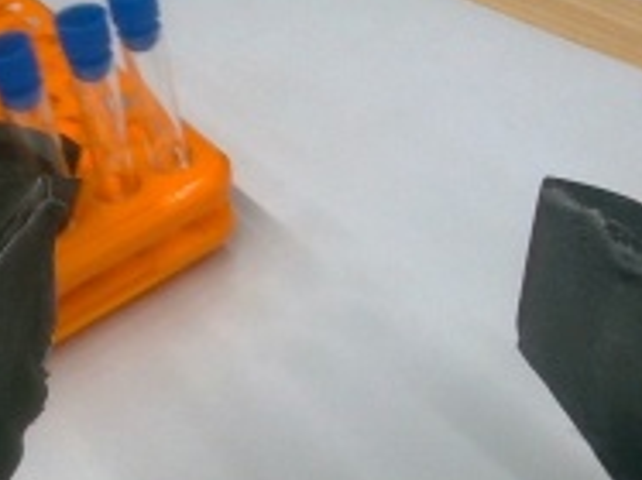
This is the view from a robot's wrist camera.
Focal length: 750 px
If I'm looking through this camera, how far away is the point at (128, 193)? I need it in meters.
It's about 0.254 m away.

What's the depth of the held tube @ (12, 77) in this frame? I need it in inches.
I'd estimate 7.8 in.

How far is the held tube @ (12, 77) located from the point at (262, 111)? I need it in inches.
I'd say 7.0 in.

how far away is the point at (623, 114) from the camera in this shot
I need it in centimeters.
The depth is 35.5 cm.

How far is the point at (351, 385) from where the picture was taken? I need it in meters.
Approximately 0.258 m.

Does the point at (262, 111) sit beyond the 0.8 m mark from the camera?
nope

